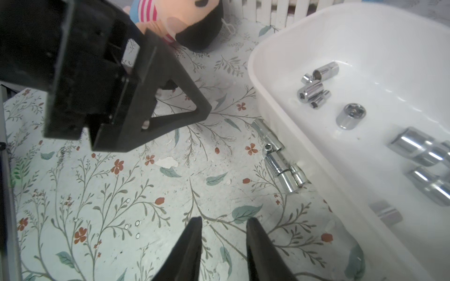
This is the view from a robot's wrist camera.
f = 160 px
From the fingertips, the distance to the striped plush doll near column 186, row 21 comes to 26.5 centimetres.
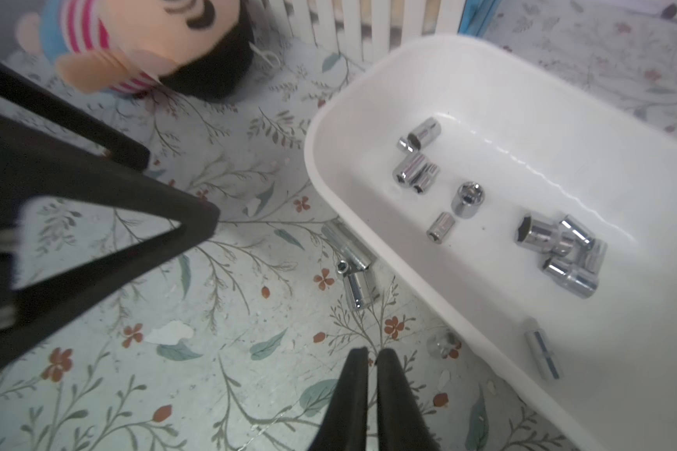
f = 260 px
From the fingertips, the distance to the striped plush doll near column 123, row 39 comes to 28.7 centimetres.
